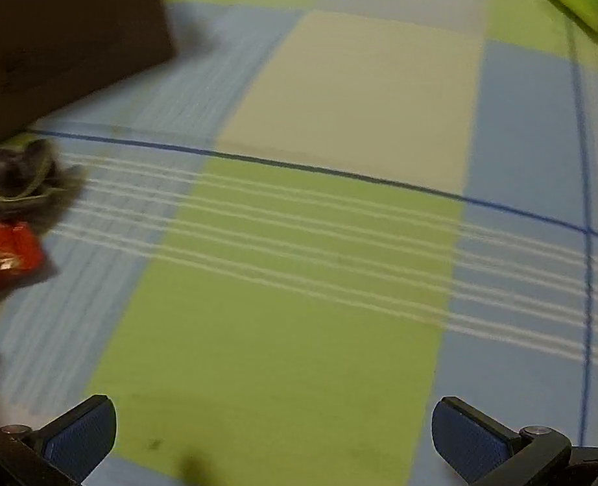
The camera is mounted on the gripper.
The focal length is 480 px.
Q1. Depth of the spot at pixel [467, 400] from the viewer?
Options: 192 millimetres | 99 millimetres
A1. 192 millimetres

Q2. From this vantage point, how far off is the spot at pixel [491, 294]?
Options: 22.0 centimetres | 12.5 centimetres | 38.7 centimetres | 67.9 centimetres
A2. 22.0 centimetres

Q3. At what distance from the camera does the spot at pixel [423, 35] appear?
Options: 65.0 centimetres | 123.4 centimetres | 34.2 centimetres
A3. 34.2 centimetres

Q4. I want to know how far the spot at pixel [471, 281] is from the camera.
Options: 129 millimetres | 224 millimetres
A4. 224 millimetres

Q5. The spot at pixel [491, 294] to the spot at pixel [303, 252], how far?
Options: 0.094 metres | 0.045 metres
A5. 0.094 metres

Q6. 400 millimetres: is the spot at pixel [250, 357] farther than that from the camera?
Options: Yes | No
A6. No

